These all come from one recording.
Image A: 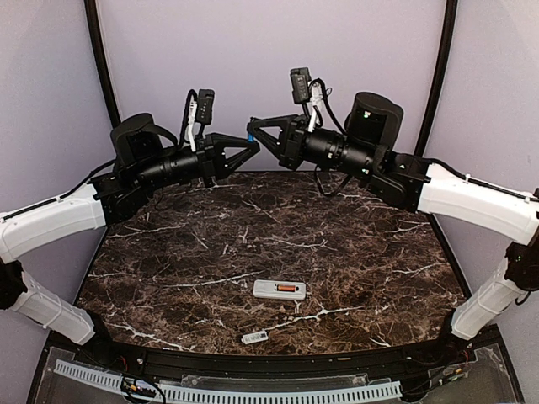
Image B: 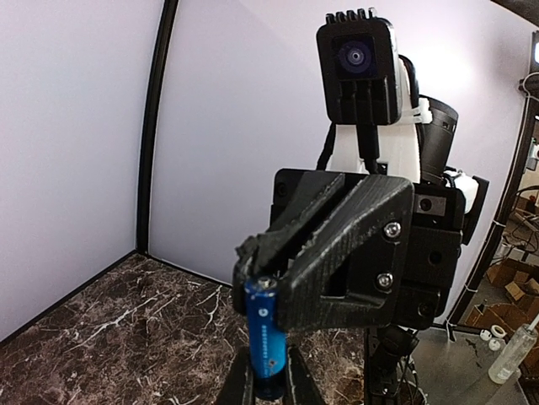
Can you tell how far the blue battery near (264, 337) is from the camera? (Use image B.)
approximately 0.071 metres
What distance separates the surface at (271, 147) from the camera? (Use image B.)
approximately 0.727 metres
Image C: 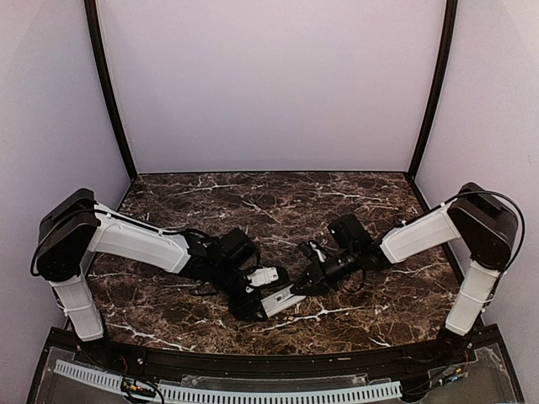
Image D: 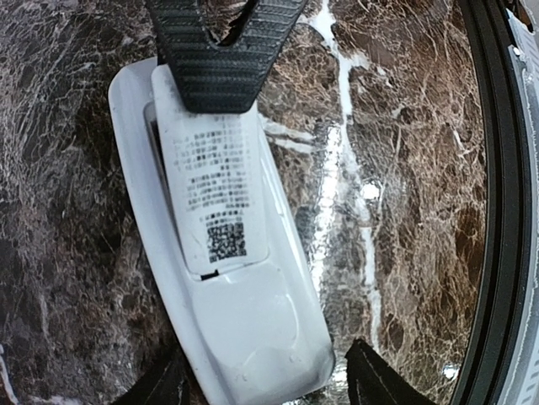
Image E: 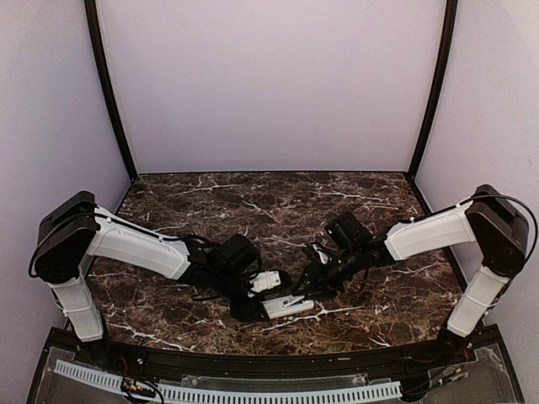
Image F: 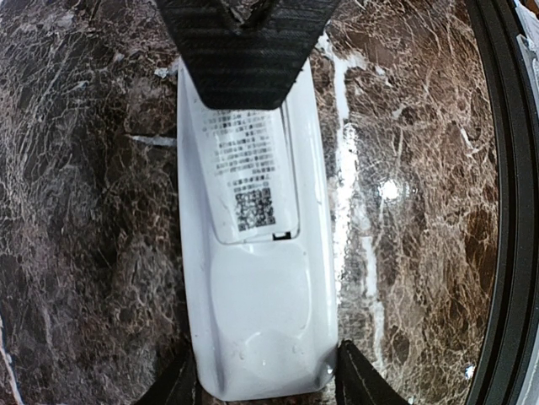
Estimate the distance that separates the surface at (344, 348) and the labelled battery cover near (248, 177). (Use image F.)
approximately 0.063 metres
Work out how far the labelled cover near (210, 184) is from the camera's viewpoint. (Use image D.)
approximately 0.070 metres
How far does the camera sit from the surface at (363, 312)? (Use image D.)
approximately 0.109 metres
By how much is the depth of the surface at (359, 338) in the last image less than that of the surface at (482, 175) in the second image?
0.483 metres
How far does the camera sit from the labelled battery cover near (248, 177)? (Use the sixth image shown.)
approximately 0.080 metres
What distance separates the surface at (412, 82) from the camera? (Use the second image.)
approximately 0.121 metres
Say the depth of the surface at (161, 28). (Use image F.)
approximately 0.112 metres
